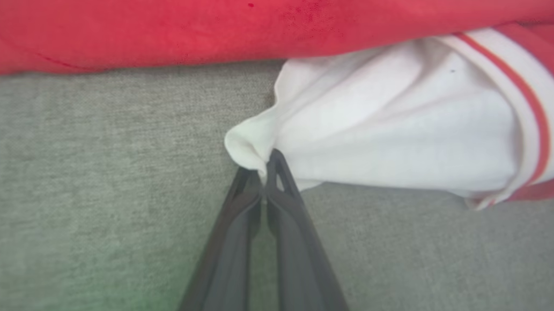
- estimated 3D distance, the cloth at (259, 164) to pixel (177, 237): 38 millimeters.
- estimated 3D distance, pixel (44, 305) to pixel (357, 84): 131 millimeters.
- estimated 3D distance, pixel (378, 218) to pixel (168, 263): 82 millimeters.
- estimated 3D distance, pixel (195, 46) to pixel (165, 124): 31 millimeters.
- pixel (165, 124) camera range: 99 millimeters.
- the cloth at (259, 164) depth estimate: 90 millimeters.
